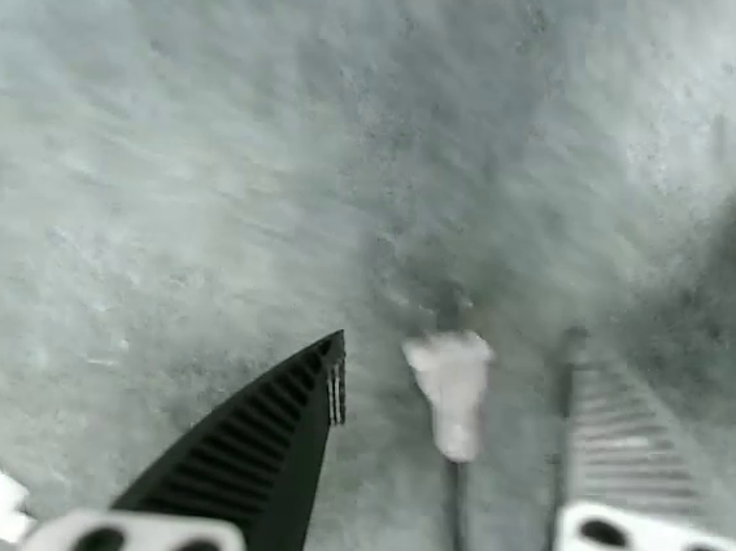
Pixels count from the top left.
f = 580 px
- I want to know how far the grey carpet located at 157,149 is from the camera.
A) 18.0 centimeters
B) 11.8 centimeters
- A
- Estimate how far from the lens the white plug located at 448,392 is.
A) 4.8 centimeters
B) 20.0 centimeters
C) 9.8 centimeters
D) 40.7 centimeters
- B
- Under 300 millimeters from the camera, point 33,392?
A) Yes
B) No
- A
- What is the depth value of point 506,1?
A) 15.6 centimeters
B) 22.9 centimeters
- A
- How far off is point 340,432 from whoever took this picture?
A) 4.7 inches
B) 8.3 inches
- B
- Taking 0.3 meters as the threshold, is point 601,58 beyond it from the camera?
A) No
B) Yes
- A
